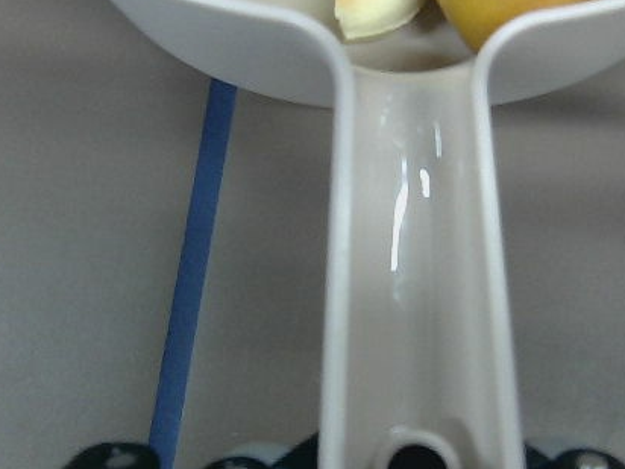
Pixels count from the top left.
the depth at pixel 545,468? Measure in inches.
That's 4.4 in.
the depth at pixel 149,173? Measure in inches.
That's 9.8 in.
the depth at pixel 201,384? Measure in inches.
That's 9.4 in.
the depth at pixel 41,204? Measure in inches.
That's 9.9 in.
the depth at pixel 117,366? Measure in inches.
That's 9.5 in.
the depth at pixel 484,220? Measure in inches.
That's 5.2 in.
